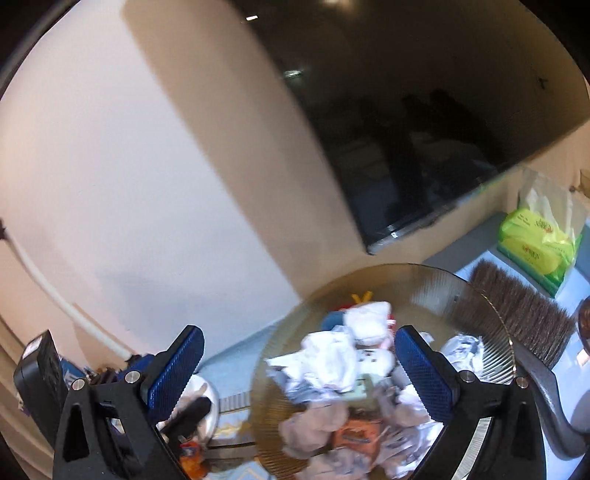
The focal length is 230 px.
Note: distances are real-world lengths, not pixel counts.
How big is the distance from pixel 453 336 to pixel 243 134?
329 mm

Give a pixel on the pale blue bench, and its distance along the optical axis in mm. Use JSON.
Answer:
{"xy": [236, 366], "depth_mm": 356}

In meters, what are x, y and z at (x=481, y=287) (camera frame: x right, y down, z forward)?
(0.247, 0.041, 0.228)

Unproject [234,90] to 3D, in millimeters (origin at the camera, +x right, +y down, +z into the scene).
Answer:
(-60, -159, 169)

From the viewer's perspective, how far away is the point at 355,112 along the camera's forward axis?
0.114 m

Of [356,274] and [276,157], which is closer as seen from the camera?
[276,157]

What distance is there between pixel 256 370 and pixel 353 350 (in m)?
0.117

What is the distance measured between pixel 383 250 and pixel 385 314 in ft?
0.335

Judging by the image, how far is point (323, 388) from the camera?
0.194 m

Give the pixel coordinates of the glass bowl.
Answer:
[387,369]

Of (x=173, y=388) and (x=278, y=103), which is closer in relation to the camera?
(x=173, y=388)

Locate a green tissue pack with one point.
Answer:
[538,244]

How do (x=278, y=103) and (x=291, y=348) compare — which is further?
(x=291, y=348)

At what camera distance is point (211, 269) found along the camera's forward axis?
0.276 meters

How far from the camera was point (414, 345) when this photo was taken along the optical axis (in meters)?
0.085

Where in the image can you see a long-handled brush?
(523, 321)

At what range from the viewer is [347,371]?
201mm

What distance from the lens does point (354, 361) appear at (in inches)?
8.24

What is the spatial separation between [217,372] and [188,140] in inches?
14.71

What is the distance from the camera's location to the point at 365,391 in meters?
0.188

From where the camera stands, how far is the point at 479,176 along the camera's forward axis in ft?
0.484
